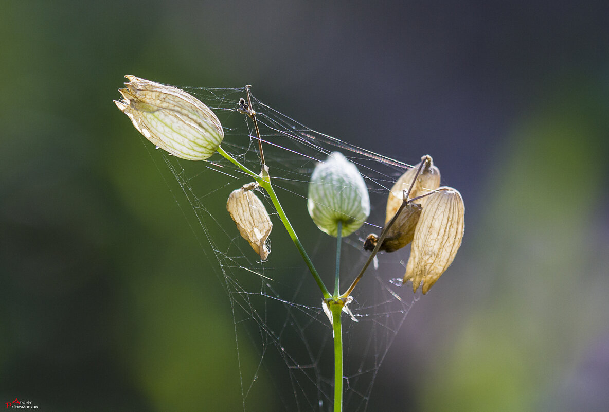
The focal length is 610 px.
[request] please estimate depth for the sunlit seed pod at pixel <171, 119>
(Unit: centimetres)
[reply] The depth is 8.2 centimetres.
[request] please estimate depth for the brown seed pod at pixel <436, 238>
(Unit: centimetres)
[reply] The depth is 8.5 centimetres.
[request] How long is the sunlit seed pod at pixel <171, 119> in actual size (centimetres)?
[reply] I'd say 1.6 centimetres.
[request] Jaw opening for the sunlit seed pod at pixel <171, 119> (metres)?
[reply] I'd estimate 0.008 metres.
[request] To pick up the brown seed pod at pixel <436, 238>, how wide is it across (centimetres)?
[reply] Probably around 0.7 centimetres.
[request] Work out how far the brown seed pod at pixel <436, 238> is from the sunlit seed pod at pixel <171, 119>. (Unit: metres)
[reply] Roughly 0.040 metres in a straight line.
